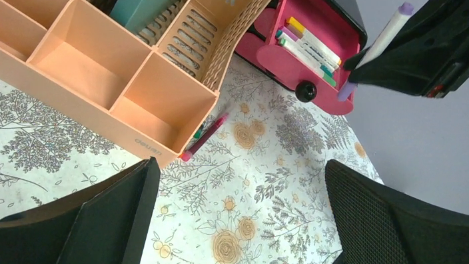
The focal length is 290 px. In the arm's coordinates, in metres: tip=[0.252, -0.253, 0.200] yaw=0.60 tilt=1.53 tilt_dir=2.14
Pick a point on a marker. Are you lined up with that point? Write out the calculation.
Marker: pixel (401, 17)
Where the gripper would land, going straight down: (117, 242)
Offset right in the picture ≈ 0.115 m
Offset up in the picture ≈ 0.149 m
Picture right, in the arm's axes = (cos(yaw), sin(yaw)) = (cos(0.60), sin(0.60)) = (0.825, 0.565)
Picture up, in the arm's axes = (-sin(yaw), cos(yaw)) = (-0.565, 0.825)
Move = offset right × picture right + offset up × picture up = 0.115 × (0.825, 0.565) + 0.149 × (-0.565, 0.825) = (0.011, 0.188) m
Goal = tip + move = (0.252, -0.253) + (0.011, 0.188) = (0.263, -0.065) m
Distance to move = √(0.011² + 0.188²) = 0.188 m
Lined up (within 0.02 m)? 0.188 ≥ 0.02, so no
